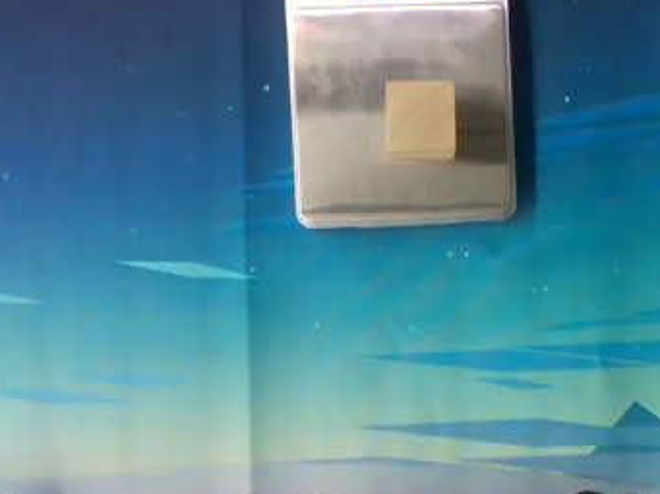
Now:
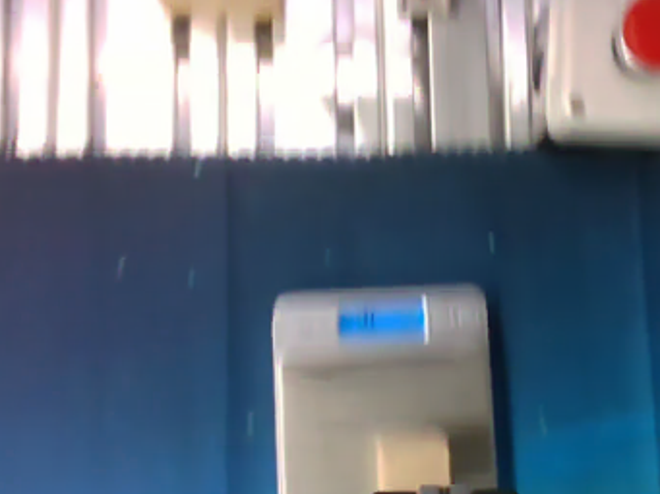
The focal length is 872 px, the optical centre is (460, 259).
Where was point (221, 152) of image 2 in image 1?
out of view
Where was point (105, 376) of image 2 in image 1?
[126, 37]
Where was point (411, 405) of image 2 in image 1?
[425, 68]
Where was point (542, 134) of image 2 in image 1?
out of view
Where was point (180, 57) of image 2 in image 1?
out of view
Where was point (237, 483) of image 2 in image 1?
[254, 146]
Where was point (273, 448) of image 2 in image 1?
[289, 113]
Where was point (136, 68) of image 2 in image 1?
out of view
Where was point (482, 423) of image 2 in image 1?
[500, 88]
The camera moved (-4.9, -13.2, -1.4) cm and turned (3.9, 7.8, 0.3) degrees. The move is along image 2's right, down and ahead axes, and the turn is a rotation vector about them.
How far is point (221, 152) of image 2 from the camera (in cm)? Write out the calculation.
In image 1: out of view, so can't triangulate
Estimated depth ≈ 43.3 cm
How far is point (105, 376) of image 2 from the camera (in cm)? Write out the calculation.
In image 1: (126, 37)
Lens distortion: small
Without the rotation = (126, 37) rotated by (-3.9, -7.8, -0.3) degrees = (-13, 89)
Shift in y = 89 - 376 = -287 px
Pixels from centre = 89 - 259 = -170 px
Depth = (focal length * move down - pixels from centre * move ahead) / shift = (872 * (-13.2) - (-170) * (-1.4)) / (-287) = (-11510.4 - 238) / (-287) = -11748.4 / (-287) = 40.9 cm
